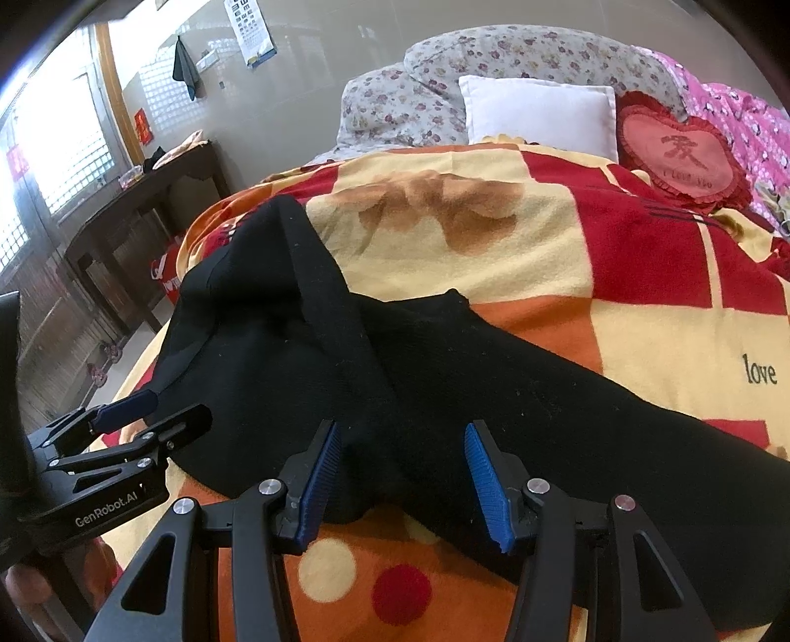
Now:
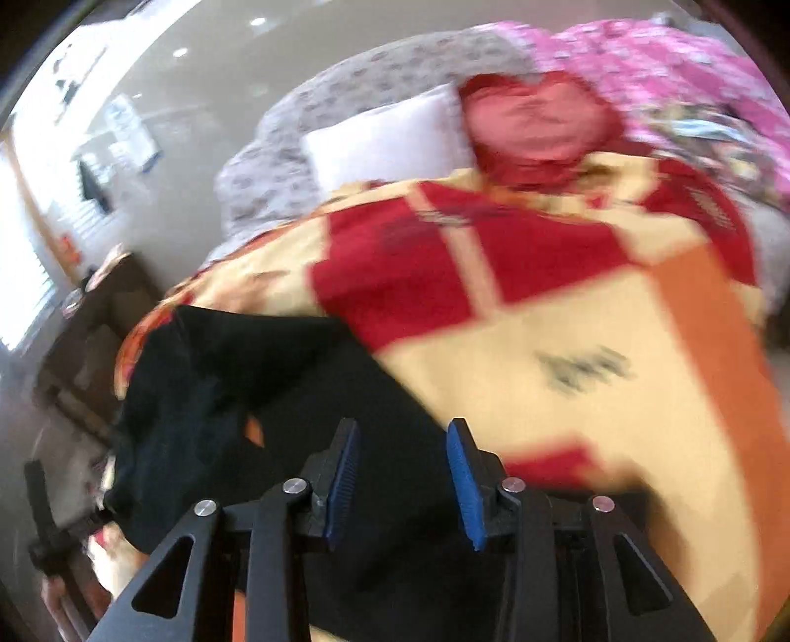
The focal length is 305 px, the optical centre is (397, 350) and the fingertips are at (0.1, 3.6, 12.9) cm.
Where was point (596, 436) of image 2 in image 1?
[770, 429]
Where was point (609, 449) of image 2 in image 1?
[774, 442]
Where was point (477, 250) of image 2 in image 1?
[711, 248]
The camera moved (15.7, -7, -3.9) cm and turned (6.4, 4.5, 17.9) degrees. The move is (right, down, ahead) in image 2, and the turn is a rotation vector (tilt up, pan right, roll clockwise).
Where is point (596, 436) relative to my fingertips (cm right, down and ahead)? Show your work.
Match in image 1: (770, 429)
Lens distortion: too large to triangulate
Estimated depth ≈ 14.3 cm
Right of the camera ≈ 11.5 cm
Down from the camera ≈ 4.9 cm
Offset = (right, down, depth) − fingertips = (11.5, 4.9, 14.3) − (0.1, 3.6, 12.9) = (11.4, 1.3, 1.4) cm
Is that point where the fingertips would close? no
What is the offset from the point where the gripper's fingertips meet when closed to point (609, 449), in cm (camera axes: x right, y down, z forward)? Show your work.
Match in image 1: (774, 442)
Lens distortion: too large to triangulate
Estimated depth ≈ 13.5 cm
Right of the camera ≈ 11.9 cm
Down from the camera ≈ 5.6 cm
Offset = (right, down, depth) − fingertips = (11.9, 5.6, 13.5) − (0.1, 3.6, 12.9) = (11.8, 2.0, 0.6) cm
Is that point where the fingertips would close? no
